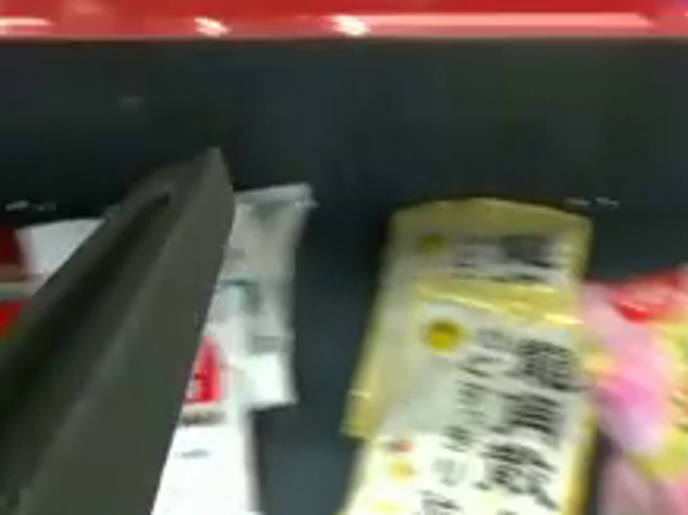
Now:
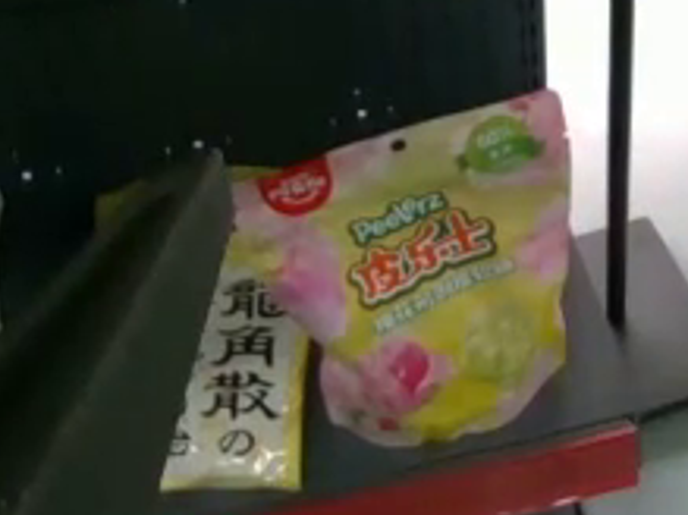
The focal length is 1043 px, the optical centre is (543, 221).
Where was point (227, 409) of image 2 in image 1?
[503, 486]
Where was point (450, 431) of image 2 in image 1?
out of view
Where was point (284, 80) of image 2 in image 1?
[611, 131]
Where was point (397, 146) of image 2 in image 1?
out of view
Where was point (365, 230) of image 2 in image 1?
out of view
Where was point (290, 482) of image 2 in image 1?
out of view
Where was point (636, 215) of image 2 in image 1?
out of view
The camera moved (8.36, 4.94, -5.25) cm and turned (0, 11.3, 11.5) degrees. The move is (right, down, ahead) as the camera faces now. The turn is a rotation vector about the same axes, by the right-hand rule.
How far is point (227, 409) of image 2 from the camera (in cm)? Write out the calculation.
In image 1: (503, 486)
Lens distortion: small
Without the rotation = (503, 486) rotated by (0, -11.3, -11.5) degrees = (350, 516)
Disparity in x = 350 - 227 = 123 px
Pixels from centre = 350 - 543 = -193 px
Depth = (focal length * move right - pixels from centre * move ahead) / disparity = (1043 * 8.36 - (-193) * (-5.25)) / 123 = (8719.48 - 1013.25) / 123 = 7706.23 / 123 = 62.7 cm
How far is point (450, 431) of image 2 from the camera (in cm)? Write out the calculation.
In image 1: out of view, so can't triangulate
Depth by eye ≈ 63.1 cm
